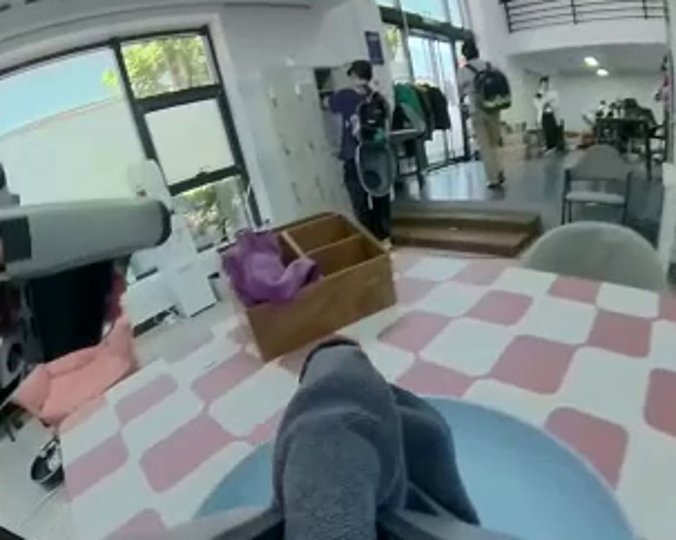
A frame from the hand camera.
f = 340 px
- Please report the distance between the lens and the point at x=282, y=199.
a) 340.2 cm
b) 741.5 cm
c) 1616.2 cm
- a
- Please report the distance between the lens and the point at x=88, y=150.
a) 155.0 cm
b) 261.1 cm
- b
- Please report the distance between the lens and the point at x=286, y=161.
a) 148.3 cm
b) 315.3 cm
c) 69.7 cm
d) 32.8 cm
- b
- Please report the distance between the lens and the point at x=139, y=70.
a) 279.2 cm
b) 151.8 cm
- a
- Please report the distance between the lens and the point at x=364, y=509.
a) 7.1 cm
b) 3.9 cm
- a
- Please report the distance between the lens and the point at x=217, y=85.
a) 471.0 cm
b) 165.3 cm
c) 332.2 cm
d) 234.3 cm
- c
